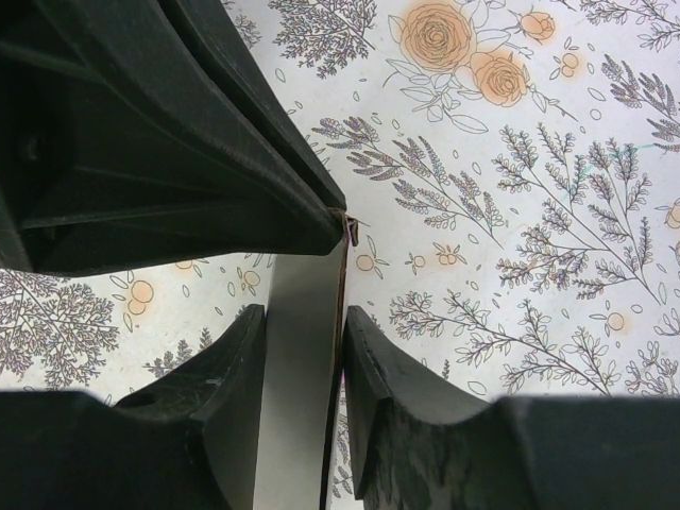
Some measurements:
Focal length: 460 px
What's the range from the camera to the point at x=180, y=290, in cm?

21.5 cm.

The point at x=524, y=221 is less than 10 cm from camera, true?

No.

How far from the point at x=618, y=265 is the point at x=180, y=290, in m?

0.227 m.

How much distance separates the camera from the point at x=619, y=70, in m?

0.263 m.

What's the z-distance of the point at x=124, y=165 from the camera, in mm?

91 mm.

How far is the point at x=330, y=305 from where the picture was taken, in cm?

13.5 cm.

